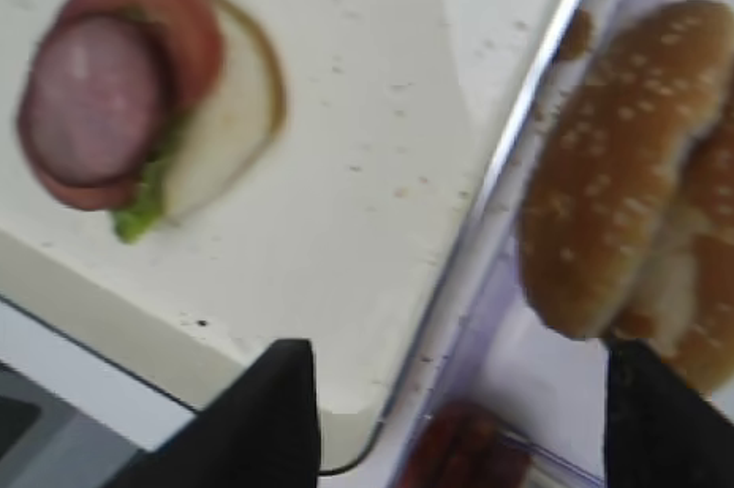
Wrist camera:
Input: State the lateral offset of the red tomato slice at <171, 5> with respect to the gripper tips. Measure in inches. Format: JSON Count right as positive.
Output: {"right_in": -3.7}
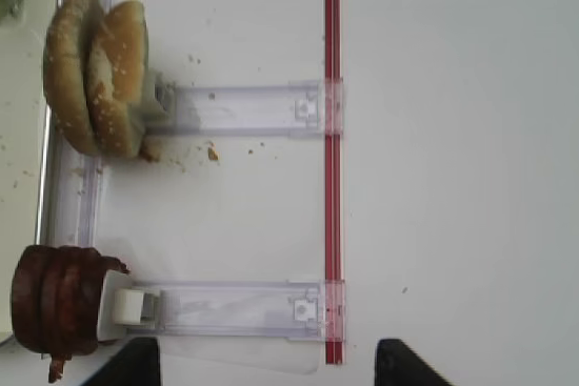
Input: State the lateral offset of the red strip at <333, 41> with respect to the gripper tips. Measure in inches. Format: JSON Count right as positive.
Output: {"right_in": 1.8}
